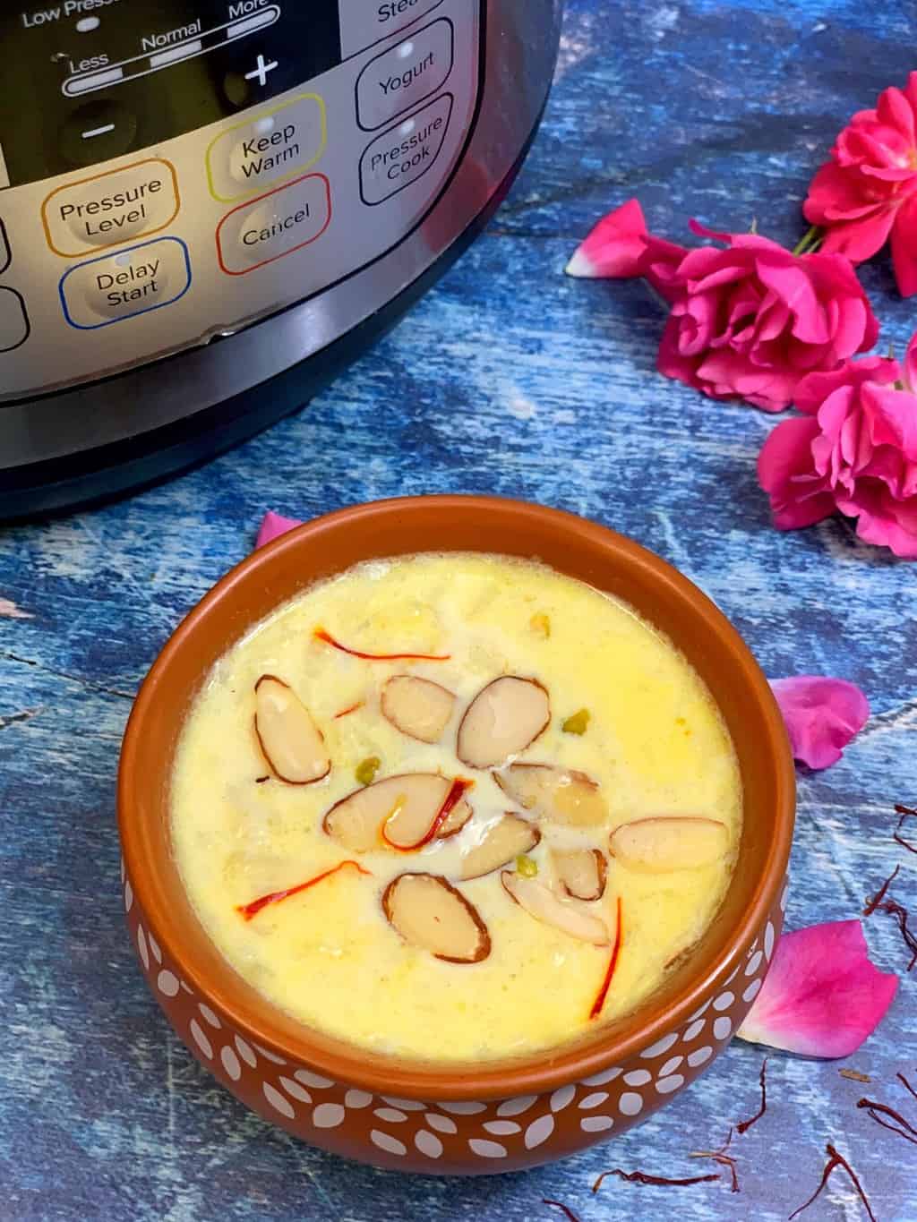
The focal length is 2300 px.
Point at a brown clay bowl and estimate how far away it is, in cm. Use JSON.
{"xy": [456, 1092], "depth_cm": 32.0}
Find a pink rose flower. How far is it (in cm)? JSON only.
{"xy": [737, 307], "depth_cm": 46.4}
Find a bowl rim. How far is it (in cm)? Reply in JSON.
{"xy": [425, 1071], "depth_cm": 32.4}
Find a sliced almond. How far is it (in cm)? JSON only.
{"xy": [394, 812], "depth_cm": 36.3}
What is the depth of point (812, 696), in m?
0.42
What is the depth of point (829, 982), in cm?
38.5
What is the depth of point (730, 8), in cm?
55.5
